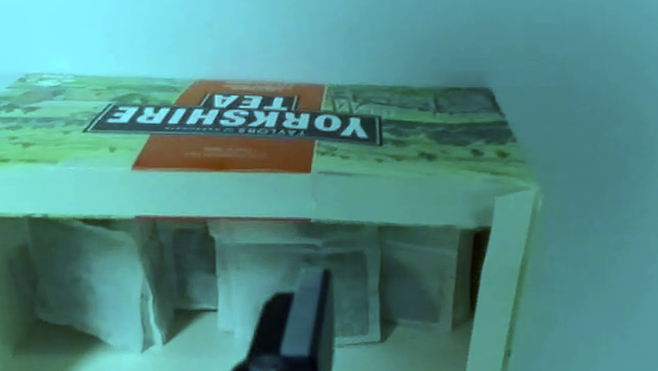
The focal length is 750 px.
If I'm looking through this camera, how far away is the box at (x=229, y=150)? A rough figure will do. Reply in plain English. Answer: 30 cm from the camera.
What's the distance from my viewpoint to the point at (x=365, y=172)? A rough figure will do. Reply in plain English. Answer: The camera is 28 cm from the point at (x=365, y=172).
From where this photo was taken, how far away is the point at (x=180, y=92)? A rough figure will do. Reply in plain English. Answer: 37 cm or so.
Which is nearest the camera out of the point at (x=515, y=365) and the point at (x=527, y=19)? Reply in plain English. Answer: The point at (x=527, y=19).
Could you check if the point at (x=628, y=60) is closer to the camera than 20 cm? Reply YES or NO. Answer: NO
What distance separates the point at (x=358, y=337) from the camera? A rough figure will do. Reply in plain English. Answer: It's 39 cm away.
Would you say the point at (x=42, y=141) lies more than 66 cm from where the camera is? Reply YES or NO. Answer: NO
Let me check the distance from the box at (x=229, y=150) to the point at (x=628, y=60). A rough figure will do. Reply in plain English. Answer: They're about 22 cm apart.
